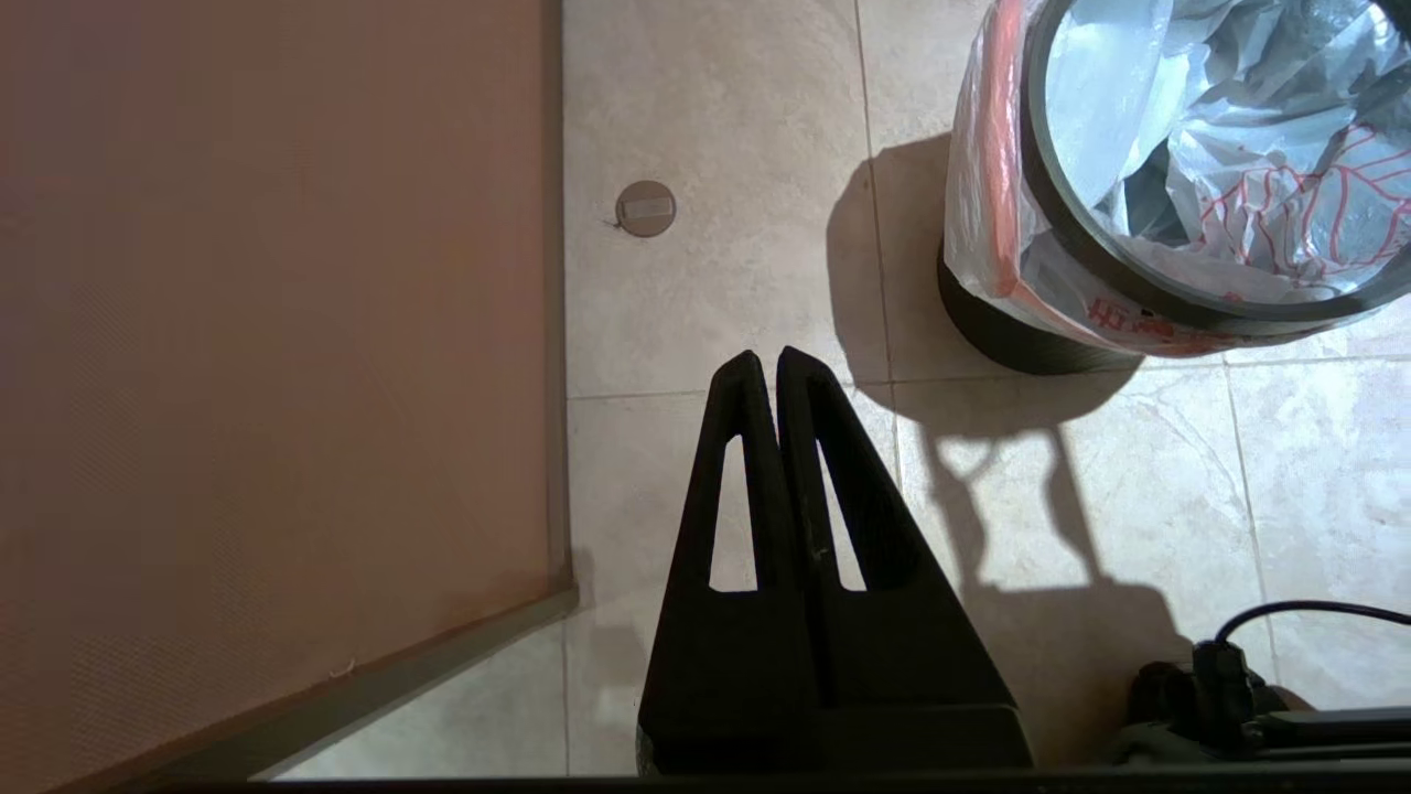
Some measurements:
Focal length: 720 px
Q1. Tell me the distance between the camera and the trash bag located at (x=1213, y=111). A rough figure will do.
A1. The camera is 466mm from the trash bag located at (x=1213, y=111).

Q2. From this photo, how wide is the round floor drain located at (x=644, y=202)? A rough figure will do.
A2. roughly 57mm

